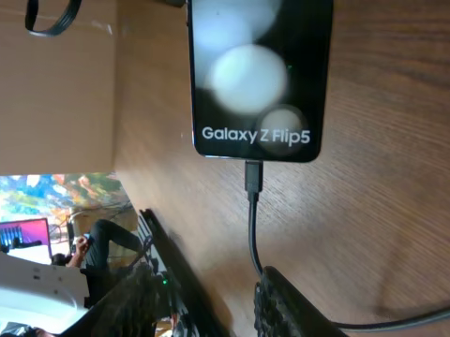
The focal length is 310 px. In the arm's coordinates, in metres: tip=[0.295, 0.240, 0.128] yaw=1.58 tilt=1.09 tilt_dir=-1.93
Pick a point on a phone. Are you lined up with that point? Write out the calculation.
Phone: at (260, 38)
Going straight down, the gripper lands at: (435, 220)
Error right in the picture ≈ -0.046 m
Error up in the picture ≈ 0.092 m
Picture right, in the arm's axes = (cos(yaw), sin(yaw)) = (cos(1.58), sin(1.58)) = (-0.009, 1.000)
Picture up, in the arm's axes = (-sin(yaw), cos(yaw)) = (-1.000, -0.009)
Move = error right × picture right + error up × picture up = -0.046 × (-0.009, 1.000) + 0.092 × (-1.000, -0.009) = (-0.092, -0.047) m
Goal = tip + move = (0.295, 0.240) + (-0.092, -0.047) = (0.203, 0.193) m
Distance to move = √((-0.092)² + (-0.047)²) = 0.103 m
Lined up (within 0.02 m)? 0.103 ≥ 0.02, so no
